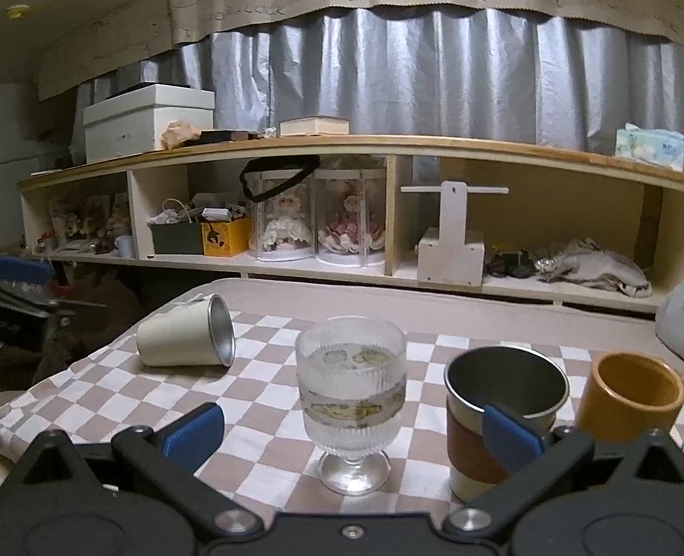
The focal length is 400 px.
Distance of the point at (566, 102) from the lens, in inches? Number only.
33.3
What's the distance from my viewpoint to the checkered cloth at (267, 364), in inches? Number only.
17.6
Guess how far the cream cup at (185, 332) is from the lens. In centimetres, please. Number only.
40.9
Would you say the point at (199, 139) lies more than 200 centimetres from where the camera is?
No
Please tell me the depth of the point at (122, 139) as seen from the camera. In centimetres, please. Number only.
91.0
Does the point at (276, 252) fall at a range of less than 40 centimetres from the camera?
No
